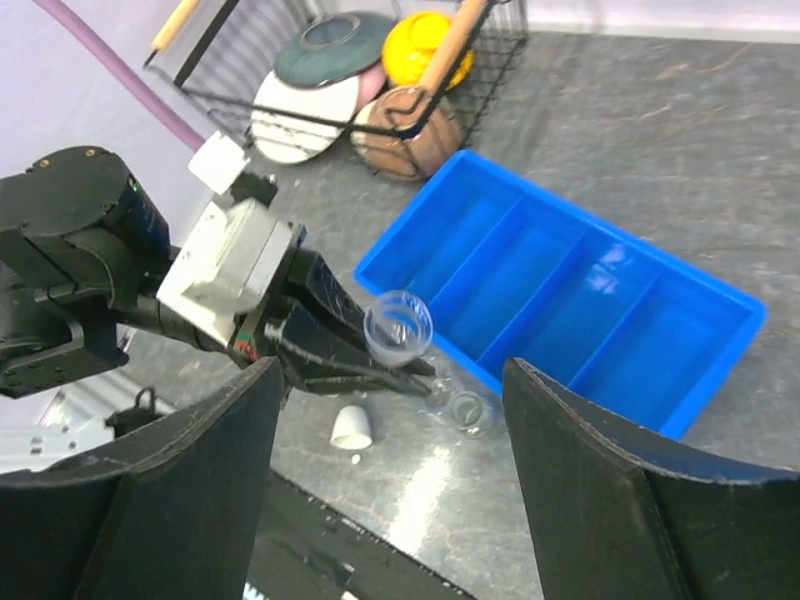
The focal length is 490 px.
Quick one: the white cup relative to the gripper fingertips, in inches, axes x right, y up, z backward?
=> (-1.9, -4.8, -14.9)
